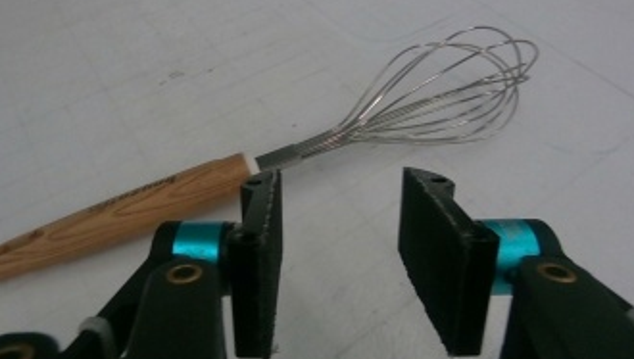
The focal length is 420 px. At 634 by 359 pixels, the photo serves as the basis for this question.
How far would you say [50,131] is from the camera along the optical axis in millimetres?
221

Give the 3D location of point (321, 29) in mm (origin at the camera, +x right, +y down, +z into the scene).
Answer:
(3, -97, 273)

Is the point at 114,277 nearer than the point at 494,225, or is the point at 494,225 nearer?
the point at 494,225

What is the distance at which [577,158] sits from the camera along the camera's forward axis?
0.213 meters

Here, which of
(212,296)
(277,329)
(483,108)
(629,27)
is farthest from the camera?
(629,27)

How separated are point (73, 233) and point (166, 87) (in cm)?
10.3

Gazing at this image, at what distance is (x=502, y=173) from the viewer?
0.206 metres

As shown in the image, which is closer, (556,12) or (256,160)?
(256,160)

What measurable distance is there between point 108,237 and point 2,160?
9.2 cm

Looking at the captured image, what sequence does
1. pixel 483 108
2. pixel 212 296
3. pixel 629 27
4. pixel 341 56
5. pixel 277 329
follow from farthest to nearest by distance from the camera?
1. pixel 629 27
2. pixel 341 56
3. pixel 483 108
4. pixel 277 329
5. pixel 212 296

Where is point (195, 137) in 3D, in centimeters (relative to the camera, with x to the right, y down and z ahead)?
(-6.4, -2.2, 21.6)

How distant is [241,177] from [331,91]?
0.086 m

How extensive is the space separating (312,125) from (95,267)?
4.86 inches

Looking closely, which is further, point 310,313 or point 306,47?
point 306,47

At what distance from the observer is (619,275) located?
17.6cm

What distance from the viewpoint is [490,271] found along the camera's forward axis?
0.246 feet

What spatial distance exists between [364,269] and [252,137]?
0.090 meters

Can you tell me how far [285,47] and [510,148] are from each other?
0.471ft

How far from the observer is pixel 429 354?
0.506 feet

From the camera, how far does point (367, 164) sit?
0.207 metres

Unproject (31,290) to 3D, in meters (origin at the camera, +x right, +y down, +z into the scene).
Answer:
(-0.119, 0.047, 0.168)

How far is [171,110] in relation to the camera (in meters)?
0.227

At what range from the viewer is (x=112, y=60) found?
253 mm
